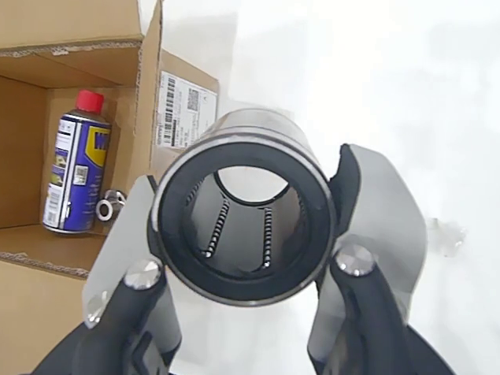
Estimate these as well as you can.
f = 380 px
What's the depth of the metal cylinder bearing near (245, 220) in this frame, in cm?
14.7 cm
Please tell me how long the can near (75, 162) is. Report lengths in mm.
194 mm
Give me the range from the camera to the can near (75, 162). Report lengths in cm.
49.6 cm
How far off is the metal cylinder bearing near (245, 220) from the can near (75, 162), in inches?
16.6 in
